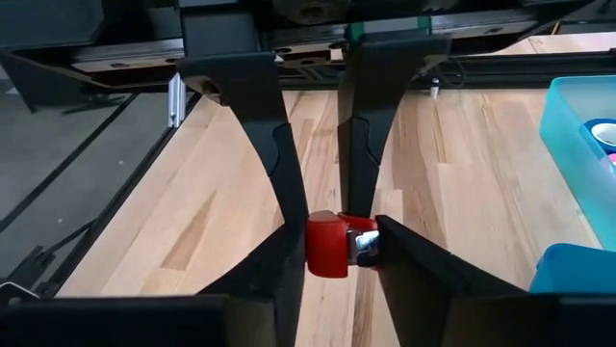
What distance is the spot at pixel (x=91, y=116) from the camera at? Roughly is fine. 86 in
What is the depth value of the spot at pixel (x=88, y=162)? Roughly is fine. 72 in
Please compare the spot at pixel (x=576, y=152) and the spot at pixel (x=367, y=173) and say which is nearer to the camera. the spot at pixel (x=367, y=173)
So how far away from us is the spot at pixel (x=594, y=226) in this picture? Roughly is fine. 12 in
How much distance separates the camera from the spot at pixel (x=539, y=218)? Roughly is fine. 13 in
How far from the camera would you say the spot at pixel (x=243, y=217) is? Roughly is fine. 15 in
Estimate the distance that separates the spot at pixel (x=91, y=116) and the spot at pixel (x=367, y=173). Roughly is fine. 105 in
